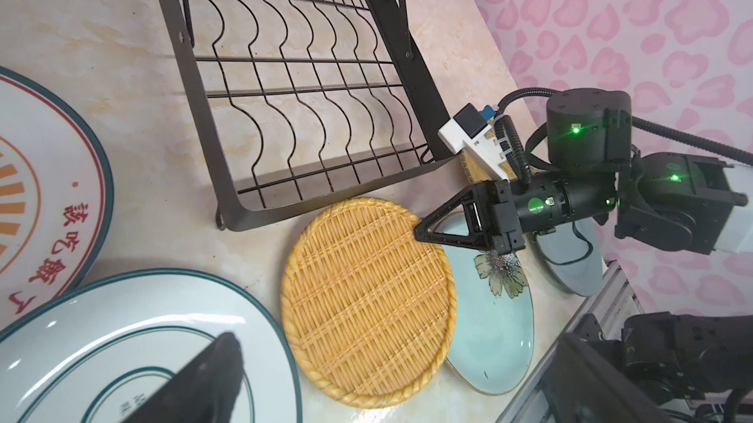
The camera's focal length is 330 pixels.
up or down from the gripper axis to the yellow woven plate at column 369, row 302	down
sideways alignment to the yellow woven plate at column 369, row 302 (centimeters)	2.1 left
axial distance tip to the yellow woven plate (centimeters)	17.1
